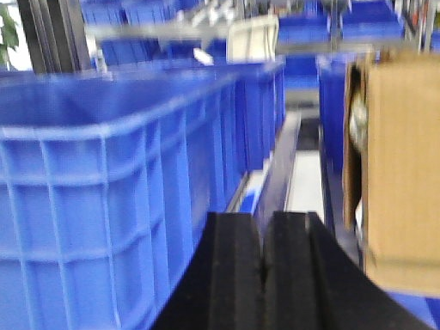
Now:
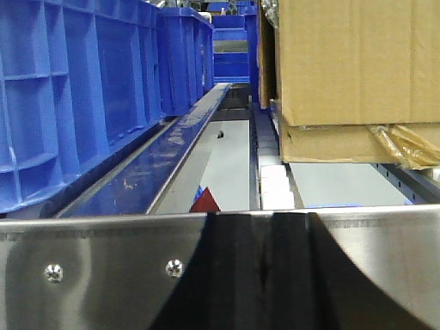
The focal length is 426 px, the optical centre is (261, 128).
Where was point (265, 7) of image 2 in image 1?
[352, 133]
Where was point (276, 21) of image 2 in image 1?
[364, 151]
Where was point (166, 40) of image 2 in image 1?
[242, 102]
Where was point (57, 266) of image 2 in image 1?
out of view
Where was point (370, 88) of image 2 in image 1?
out of view
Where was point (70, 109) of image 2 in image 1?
[164, 245]
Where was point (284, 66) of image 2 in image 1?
[373, 197]
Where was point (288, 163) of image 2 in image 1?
hidden
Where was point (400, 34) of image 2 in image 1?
out of view
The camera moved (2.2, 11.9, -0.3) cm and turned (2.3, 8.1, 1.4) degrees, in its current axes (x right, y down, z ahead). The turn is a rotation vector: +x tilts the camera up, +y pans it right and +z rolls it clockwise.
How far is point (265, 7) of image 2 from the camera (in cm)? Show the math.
Match in image 1: (352, 133)
Lens distortion: small
Corrected for the turn = (352, 133) rotated by (-2.3, -8.1, -1.4) degrees = (291, 148)
Parallax in y = 148 - 7 = 141 px
Pixels from centre = 148 - 128 = 20 px
Depth = (focal length · move down - pixels from centre · move ahead) / parallax = (426 · 11.9 - 20 · (-0.3)) / 141 = (5069.4 - (-6)) / 141 = 5075.4 / 141 = 36.0 cm
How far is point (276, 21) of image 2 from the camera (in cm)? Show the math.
Match in image 1: (364, 151)
Lens distortion: small
Corrected for the turn = (364, 151) rotated by (-2.3, -8.1, -1.4) degrees = (303, 166)
Parallax in y = 166 - 21 = 145 px
Pixels from centre = 166 - 128 = 38 px
Depth = (focal length · move down - pixels from centre · move ahead) / parallax = (426 · 11.9 - 38 · (-0.3)) / 145 = (5069.4 - (-11.4)) / 145 = 5080.8 / 145 = 35.0 cm
